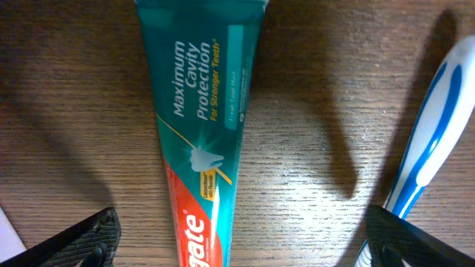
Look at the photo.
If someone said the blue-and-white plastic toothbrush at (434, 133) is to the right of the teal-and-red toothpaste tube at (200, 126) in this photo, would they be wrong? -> no
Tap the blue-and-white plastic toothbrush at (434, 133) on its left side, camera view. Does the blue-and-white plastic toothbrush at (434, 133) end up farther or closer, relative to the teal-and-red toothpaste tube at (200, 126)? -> farther
